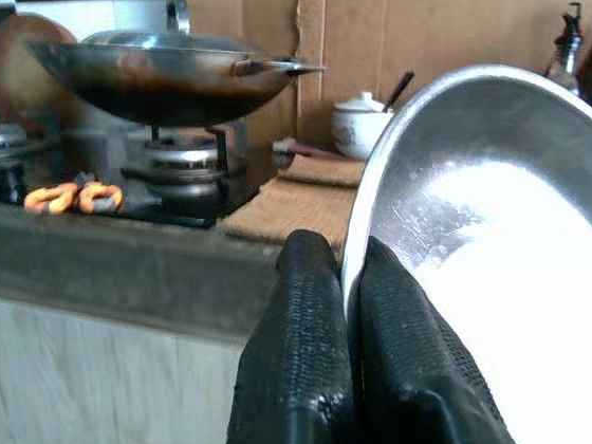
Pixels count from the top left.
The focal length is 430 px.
Along the viewing direction, how far away is the spot at pixel x=479, y=327? -> ~135 millimetres
Depth to the spot at pixel x=279, y=66, please. -> ~476 millimetres
Find the real distance, not the image one, between the spot at pixel x=177, y=71 and the spot at pixel x=528, y=116. -> ~409 millimetres
What's the distance to the spot at pixel x=177, y=71 from the camera position? -> ~473 millimetres
